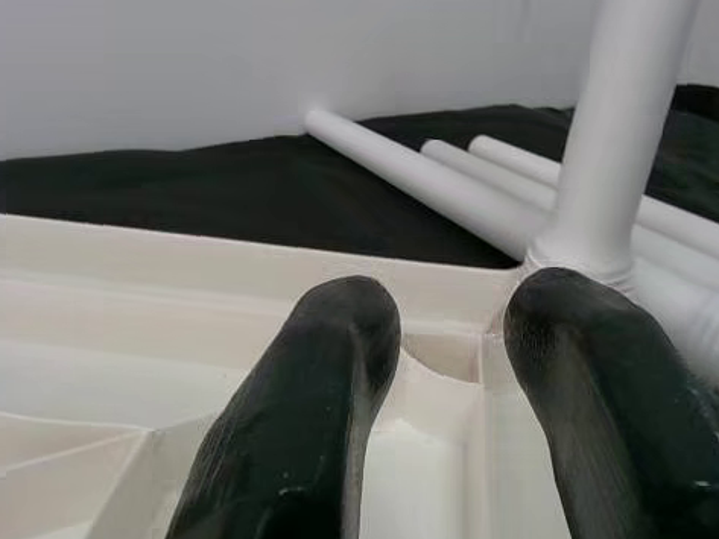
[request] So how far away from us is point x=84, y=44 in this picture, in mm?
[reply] Approximately 428 millimeters
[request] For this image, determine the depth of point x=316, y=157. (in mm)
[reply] Approximately 496 millimeters
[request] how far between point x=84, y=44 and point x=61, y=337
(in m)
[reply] Approximately 0.238 meters
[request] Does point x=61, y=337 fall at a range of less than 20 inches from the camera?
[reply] Yes
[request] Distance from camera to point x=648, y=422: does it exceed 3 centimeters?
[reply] Yes
